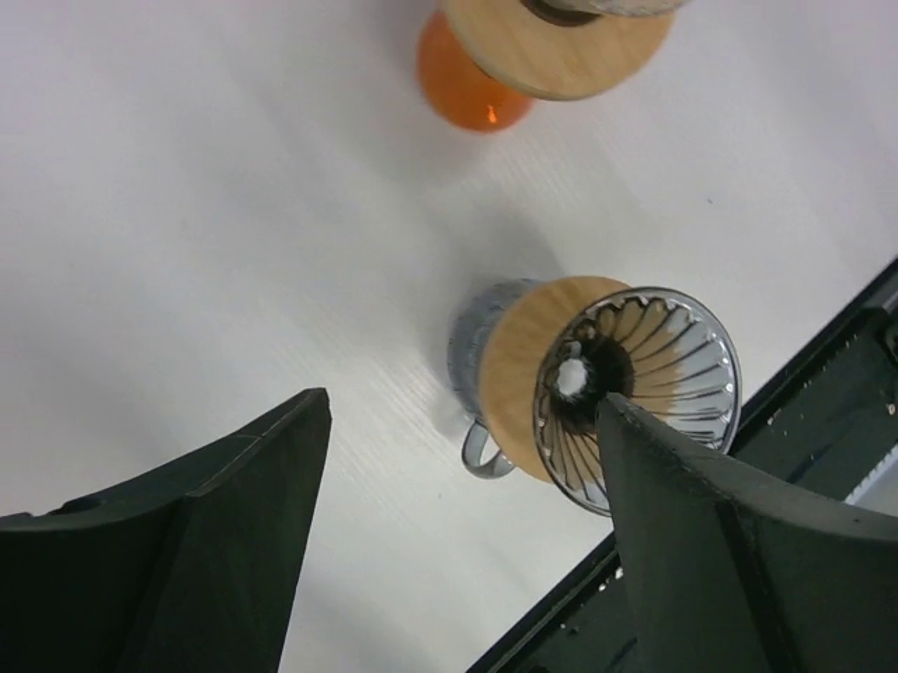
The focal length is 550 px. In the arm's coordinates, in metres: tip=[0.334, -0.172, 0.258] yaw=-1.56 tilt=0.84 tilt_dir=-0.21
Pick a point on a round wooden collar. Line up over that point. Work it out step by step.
Round wooden collar: at (550, 62)
Going straight down, the gripper lands at: (381, 346)
Error right in the picture ≈ 0.064 m
Error up in the picture ≈ 0.138 m
Picture right, in the arm's axes = (cos(yaw), sin(yaw)) = (cos(-1.56), sin(-1.56)) = (0.011, -1.000)
Picture up, in the arm's axes = (-sin(yaw), cos(yaw)) = (1.000, 0.011)
Move = error right · picture right + error up · picture up = 0.064 · (0.011, -1.000) + 0.138 · (1.000, 0.011) = (0.139, -0.062) m
Target = tip + move = (0.334, -0.172) + (0.139, -0.062) = (0.473, -0.234) m
Distance to move = √(0.139² + (-0.062)²) = 0.152 m
Lined up before moving (within 0.02 m)? 0.152 ≥ 0.02, so no
